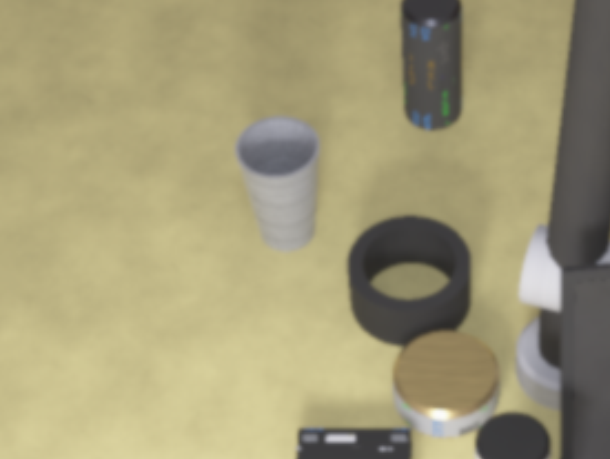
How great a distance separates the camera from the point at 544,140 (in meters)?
1.504

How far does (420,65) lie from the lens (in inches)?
57.40

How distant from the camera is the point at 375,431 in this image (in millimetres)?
1279

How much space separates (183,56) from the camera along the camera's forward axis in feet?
5.272

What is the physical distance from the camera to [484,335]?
1.366m
